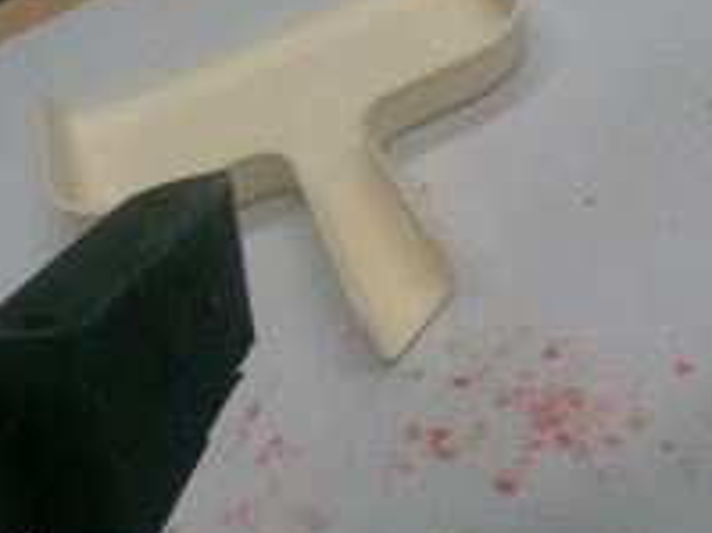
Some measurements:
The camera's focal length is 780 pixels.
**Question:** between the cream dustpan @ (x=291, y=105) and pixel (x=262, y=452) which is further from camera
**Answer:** My answer is the cream dustpan @ (x=291, y=105).

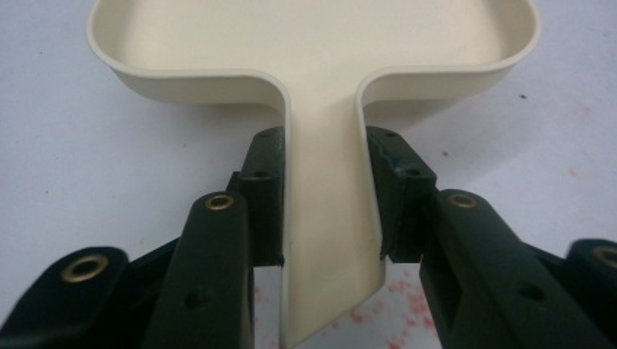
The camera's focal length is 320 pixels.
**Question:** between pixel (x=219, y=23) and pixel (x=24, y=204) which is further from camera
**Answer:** My answer is pixel (x=24, y=204).

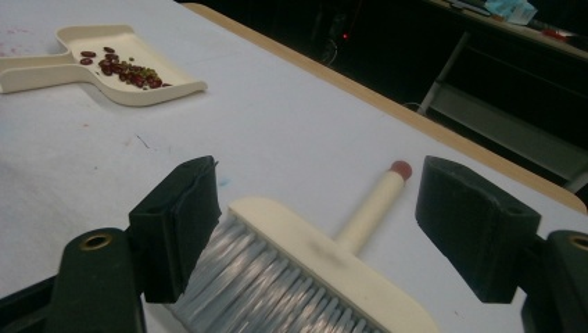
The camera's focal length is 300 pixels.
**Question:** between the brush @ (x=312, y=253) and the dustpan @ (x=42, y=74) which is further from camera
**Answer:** My answer is the dustpan.

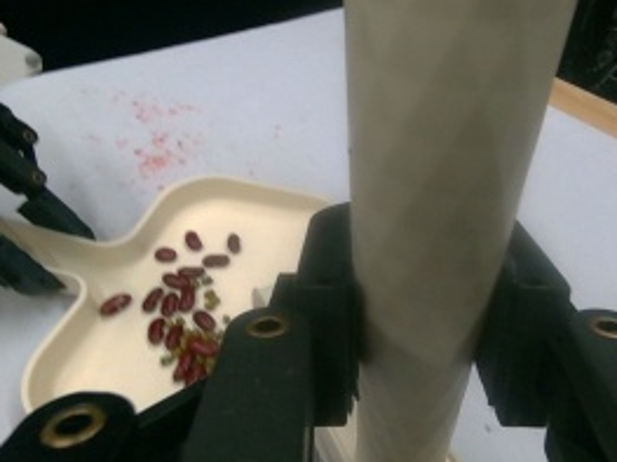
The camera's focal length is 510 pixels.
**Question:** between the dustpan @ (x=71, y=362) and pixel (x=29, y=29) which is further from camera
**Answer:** My answer is pixel (x=29, y=29).

